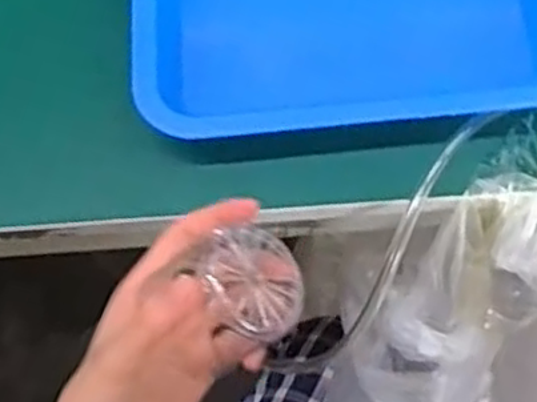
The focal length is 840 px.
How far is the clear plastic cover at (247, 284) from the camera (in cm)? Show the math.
Edges: (223, 228), (283, 336)
Real size ≈ 5.7 cm
Size in the image = √((283 − 223)² + (336 − 228)²) = 124 px
Distance = focal length × real size ÷ size in the image = 840 × 5.7 ÷ 124 = 38.6 cm
